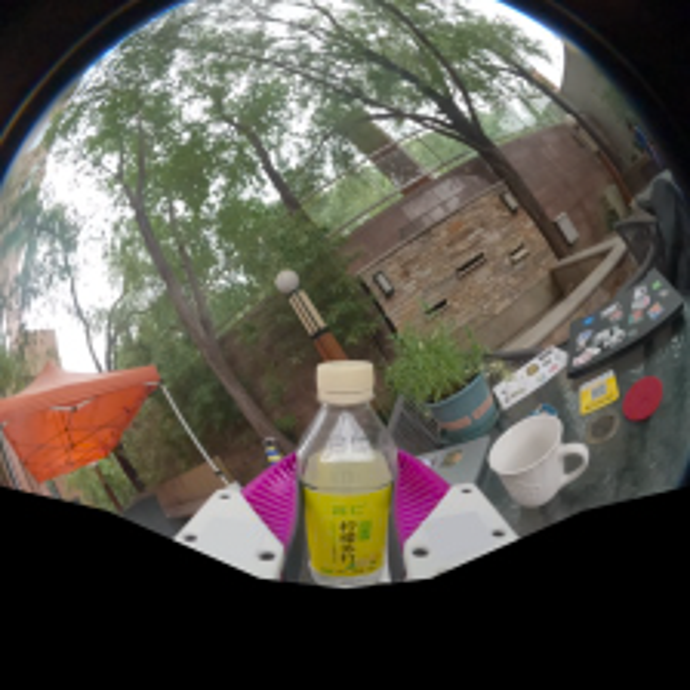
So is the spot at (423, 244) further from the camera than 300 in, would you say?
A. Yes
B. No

B

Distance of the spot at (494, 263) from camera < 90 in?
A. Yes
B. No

B

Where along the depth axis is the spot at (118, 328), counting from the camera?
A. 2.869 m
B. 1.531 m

A

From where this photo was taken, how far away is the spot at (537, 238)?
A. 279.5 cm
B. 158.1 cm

A

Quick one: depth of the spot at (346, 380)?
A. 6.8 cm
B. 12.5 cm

B

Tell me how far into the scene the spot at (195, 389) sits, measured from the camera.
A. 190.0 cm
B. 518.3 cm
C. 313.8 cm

C

